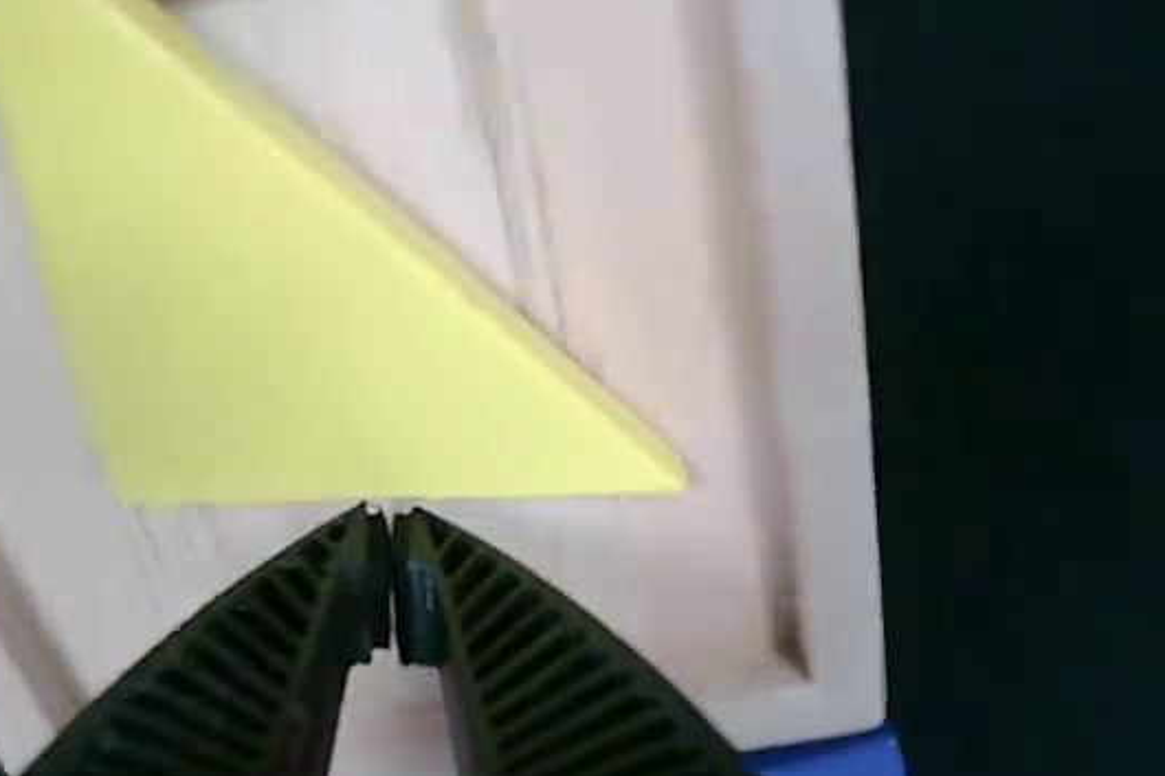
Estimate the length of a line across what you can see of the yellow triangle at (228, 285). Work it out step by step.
Real size ≈ 4.6 cm
Opposite edges: (97, 441), (337, 157)
Size in pixels = sqrt((337 - 97)^2 + (441 - 157)^2) = 372 px
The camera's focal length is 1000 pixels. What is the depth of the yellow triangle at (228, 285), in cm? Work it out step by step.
Distance = focal length * real size / size in pixels = 1000 * 4.6 / 372 = 12.4 cm
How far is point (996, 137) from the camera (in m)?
0.12
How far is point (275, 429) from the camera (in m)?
0.12
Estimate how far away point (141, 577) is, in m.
0.14
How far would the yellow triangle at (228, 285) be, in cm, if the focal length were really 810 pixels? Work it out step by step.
Distance = focal length * real size / size in pixels = 810 * 4.6 / 372 = 10.0 cm
